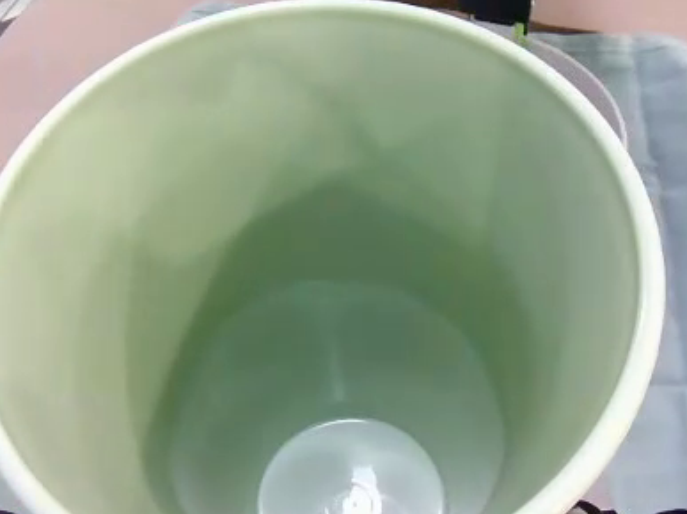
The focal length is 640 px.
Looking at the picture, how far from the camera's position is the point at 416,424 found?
17.2 centimetres

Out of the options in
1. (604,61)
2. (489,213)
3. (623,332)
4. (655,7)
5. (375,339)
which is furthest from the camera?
(655,7)

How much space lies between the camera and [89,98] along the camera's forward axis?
10.0 centimetres

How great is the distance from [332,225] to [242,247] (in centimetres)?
2.0

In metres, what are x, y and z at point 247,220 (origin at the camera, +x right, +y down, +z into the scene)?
(-0.020, -0.008, 0.133)

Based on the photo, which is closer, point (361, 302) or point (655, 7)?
point (361, 302)

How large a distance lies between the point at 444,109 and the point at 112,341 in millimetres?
75

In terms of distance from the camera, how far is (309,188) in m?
0.13

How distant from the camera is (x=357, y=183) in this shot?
0.13 m

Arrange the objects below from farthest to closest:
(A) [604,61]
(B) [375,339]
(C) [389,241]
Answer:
(A) [604,61]
(B) [375,339]
(C) [389,241]

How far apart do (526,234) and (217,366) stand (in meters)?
0.08

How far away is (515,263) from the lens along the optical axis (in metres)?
0.12

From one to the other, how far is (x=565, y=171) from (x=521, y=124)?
0.036 ft

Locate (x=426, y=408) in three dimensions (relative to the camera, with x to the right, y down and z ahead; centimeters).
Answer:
(2.2, 4.0, 16.7)

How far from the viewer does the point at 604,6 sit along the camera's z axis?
38.3 centimetres

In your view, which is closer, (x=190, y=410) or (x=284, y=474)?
(x=190, y=410)

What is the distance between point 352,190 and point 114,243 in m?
0.05

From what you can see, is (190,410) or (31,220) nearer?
(31,220)

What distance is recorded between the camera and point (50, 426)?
0.09 metres

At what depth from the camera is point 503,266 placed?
0.401 feet

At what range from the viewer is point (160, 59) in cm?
10.5

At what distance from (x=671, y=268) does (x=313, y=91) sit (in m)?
0.20

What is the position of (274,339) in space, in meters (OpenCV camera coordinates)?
(-0.017, 0.020, 0.157)
